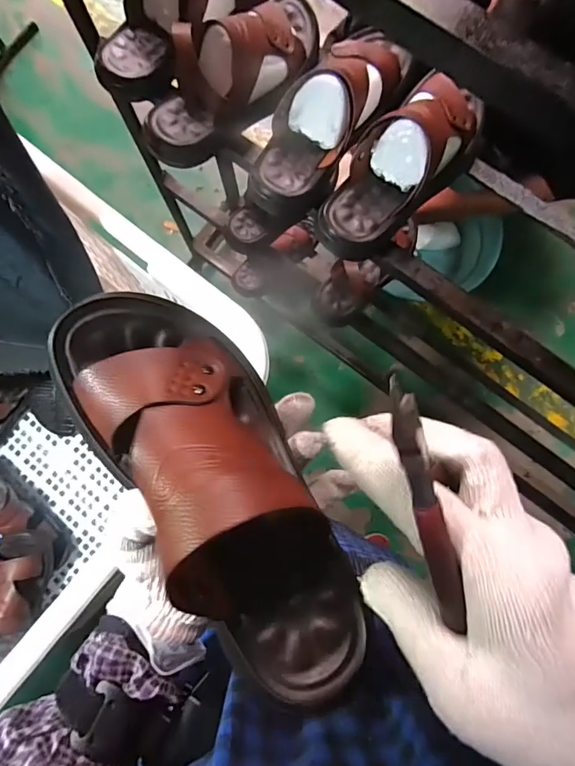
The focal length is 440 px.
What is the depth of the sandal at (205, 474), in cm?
24.0
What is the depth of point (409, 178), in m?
0.48
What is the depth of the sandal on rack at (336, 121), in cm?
53.2
